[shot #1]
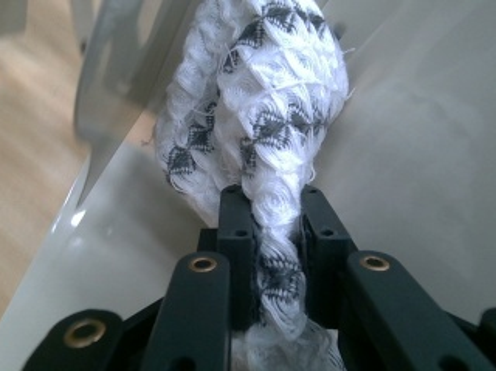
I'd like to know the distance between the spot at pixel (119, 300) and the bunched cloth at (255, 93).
In the real scene, the spot at pixel (119, 300) and the bunched cloth at (255, 93) are separated by 113 mm, point to point.
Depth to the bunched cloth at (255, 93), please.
The bunched cloth at (255, 93) has a depth from the camera of 87 mm.
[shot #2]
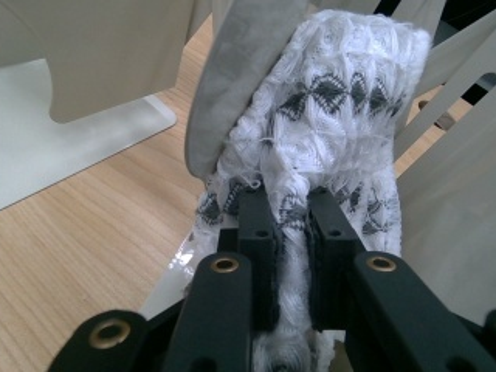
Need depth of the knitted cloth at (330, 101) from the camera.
The knitted cloth at (330, 101) is at a depth of 90 mm.
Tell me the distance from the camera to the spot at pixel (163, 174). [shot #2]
The spot at pixel (163, 174) is at a depth of 191 mm.
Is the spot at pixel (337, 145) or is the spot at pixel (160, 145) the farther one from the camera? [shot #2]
Of the spot at pixel (337, 145) and the spot at pixel (160, 145), the camera is farther from the spot at pixel (160, 145).
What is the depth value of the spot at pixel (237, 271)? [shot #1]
Relative to the camera, the spot at pixel (237, 271) sits at a depth of 75 mm.
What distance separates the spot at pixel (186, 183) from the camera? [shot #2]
The spot at pixel (186, 183) lies at roughly 192 mm from the camera.
